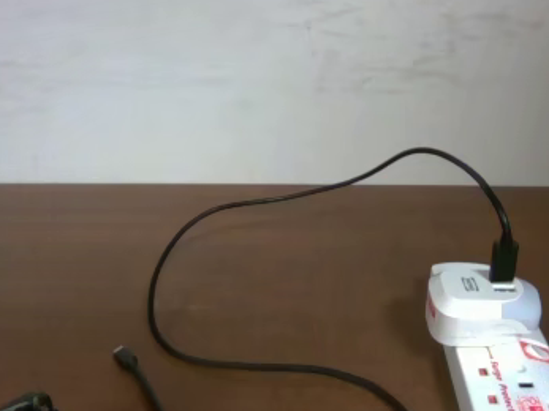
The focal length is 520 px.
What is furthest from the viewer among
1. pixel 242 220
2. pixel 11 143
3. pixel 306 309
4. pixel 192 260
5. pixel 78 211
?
pixel 11 143

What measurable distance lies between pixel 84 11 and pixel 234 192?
0.819ft

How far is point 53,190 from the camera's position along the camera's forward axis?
645 millimetres

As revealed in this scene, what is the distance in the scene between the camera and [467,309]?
0.308m

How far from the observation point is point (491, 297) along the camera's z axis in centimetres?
30.8

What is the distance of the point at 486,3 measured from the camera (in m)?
0.523

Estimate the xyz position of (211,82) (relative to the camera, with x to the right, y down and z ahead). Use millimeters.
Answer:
(-70, -136, 587)

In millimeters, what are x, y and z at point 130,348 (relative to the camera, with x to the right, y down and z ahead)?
(-104, 104, 374)

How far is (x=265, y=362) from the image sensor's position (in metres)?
0.350

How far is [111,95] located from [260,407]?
0.422 meters

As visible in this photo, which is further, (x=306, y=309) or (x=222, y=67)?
(x=222, y=67)

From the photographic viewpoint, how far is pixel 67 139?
2.082ft

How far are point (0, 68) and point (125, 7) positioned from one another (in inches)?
6.58

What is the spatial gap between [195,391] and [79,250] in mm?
235

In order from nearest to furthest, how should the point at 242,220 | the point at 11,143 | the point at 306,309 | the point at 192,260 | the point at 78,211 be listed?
the point at 306,309 < the point at 192,260 < the point at 242,220 < the point at 78,211 < the point at 11,143

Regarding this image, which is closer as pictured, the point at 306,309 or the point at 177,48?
the point at 306,309

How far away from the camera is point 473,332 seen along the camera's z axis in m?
0.310

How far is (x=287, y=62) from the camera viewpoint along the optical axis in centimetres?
56.9

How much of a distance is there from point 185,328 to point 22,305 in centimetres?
14.4

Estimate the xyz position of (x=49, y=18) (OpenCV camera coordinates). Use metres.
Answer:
(-0.240, -0.200, 0.576)

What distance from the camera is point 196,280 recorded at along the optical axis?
45.0 centimetres

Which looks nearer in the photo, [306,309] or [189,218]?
[306,309]

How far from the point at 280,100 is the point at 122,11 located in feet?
0.624
